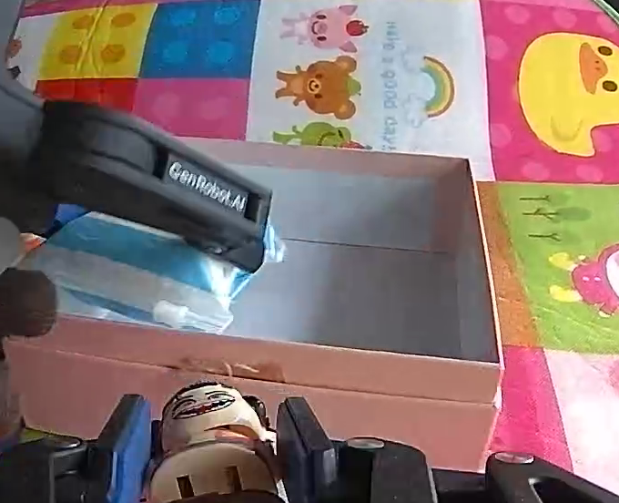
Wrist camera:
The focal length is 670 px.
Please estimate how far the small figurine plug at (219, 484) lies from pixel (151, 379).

Roughly 142 mm

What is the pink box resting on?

A colourful patterned mat

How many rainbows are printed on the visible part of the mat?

One

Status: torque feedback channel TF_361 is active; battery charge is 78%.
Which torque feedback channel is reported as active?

TF_361

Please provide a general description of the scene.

An open pink box with a pale interior rests on a brightly coloured mat decorated with cartoon animals. A shiny blue-and-white package lies at the left side of the box, partly hidden by a black mechanical arm. In the foreground, a small figure with a painted face is positioned between the dark jaws of a gripper.

